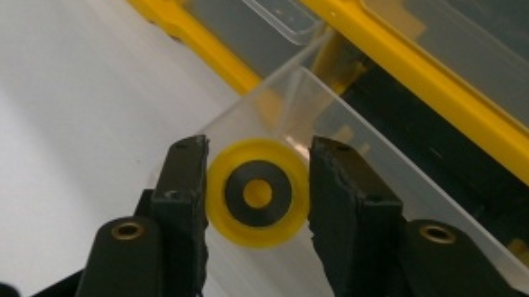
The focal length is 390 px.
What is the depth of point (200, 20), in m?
0.259
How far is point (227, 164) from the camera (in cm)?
8.7
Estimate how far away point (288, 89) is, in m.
0.174
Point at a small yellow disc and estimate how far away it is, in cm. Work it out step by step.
Position in the image: (260, 152)
Opposite edges: (257, 139), (257, 247)
Span in the image = 247 - 139 = 108 px
Physical span ≈ 2.5 cm
Distance from the camera = focal length · physical span / span in the image = 390 · 2.5 / 108 = 9.0 cm
